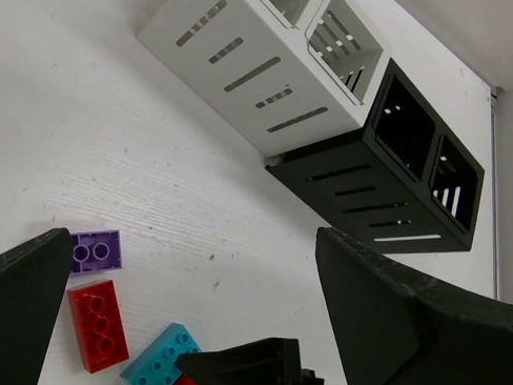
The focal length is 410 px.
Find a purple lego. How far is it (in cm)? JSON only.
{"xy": [95, 248], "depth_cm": 32.6}
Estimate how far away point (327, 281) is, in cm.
13.8
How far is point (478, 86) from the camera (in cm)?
78.6
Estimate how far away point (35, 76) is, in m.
0.338
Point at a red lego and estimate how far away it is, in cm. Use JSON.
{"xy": [100, 330], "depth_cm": 31.6}
